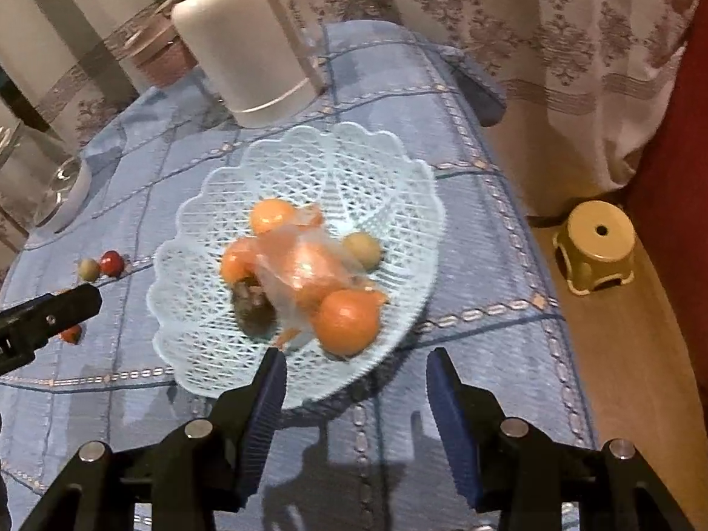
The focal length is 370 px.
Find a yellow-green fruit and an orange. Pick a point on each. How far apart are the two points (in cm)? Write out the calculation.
Yellow-green fruit: at (362, 246), depth ≈ 25.2 cm
Orange: at (271, 213), depth ≈ 27.8 cm
Offset in the image plane ≈ 7.3 cm
Depth offset = 27.8 − 25.2 = 2.6 cm
Total distance = √(offset in the image plane² + depth offset²) = √(7.3² + 2.6²) = 7.7 cm
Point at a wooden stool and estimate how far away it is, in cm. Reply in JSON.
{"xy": [594, 243], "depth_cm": 79.5}
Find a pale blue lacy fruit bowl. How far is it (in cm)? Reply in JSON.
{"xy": [362, 177], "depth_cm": 28.2}
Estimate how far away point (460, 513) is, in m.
0.165
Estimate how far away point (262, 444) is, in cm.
8.3
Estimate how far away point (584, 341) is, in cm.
80.4
